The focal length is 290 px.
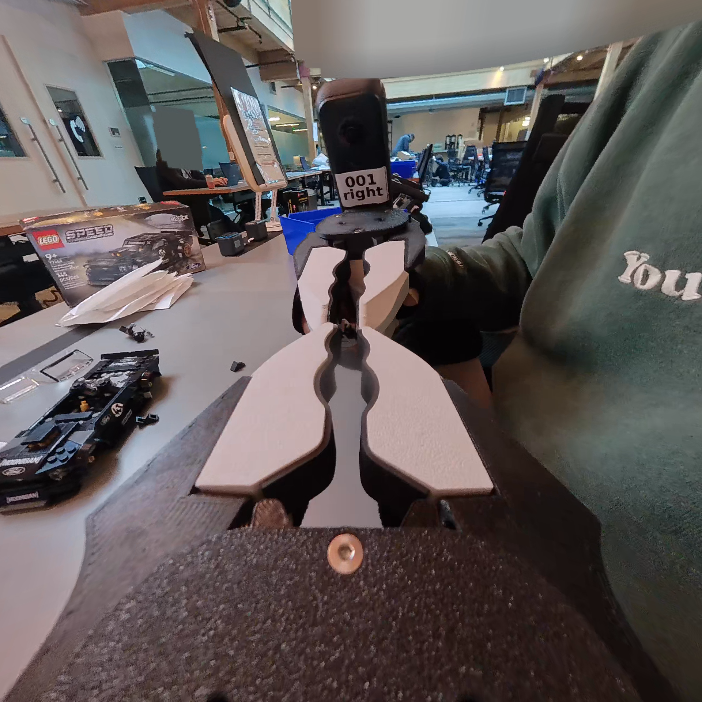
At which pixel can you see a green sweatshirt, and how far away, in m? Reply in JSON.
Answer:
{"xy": [607, 342], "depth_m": 0.162}

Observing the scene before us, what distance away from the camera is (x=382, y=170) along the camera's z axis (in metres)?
0.220

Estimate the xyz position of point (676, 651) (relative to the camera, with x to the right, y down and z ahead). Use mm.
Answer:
(110, 102, 100)

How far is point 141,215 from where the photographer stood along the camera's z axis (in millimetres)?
572

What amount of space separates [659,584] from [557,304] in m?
0.164

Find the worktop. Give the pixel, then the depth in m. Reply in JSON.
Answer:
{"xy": [235, 304], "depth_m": 0.525}

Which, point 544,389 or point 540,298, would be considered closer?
point 544,389

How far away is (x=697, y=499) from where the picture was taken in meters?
0.101

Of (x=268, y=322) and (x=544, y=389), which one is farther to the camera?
(x=268, y=322)

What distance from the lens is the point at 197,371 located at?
0.353m

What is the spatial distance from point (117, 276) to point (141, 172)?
3.603 metres

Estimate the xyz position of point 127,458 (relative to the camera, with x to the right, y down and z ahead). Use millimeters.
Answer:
(-190, 91, 250)

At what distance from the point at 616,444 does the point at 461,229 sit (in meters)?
4.015

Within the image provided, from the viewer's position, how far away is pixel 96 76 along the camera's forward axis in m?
4.412

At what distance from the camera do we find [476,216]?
4.090 meters

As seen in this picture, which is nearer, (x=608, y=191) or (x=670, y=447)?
(x=670, y=447)

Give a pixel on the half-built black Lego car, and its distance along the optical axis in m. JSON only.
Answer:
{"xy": [72, 414], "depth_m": 0.261}

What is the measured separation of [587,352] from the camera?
17.6 centimetres

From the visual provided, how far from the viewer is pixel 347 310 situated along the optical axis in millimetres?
231

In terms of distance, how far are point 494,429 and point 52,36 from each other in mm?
6917
